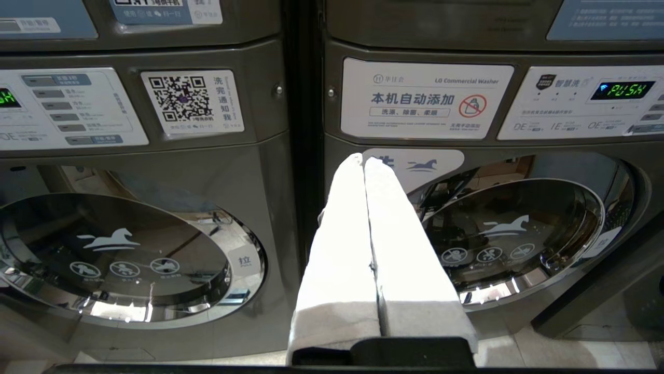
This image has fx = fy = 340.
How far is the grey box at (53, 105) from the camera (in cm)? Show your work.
Actual size: about 2.9 cm
Edge pixels: (43, 105), (71, 105)
Apparent size = 71 - 43 = 28 px
Distance = focal length * actual size / apparent size = 340 * 2.9 / 28 = 35.2 cm
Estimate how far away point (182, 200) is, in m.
0.52
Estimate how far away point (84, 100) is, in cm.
37.0
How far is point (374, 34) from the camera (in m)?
0.34
